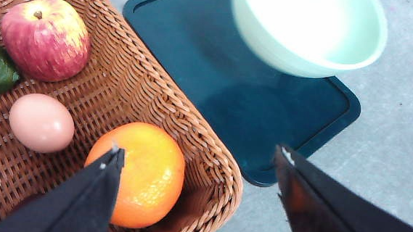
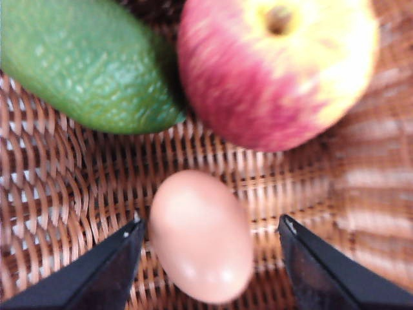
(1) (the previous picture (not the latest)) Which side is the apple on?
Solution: Left.
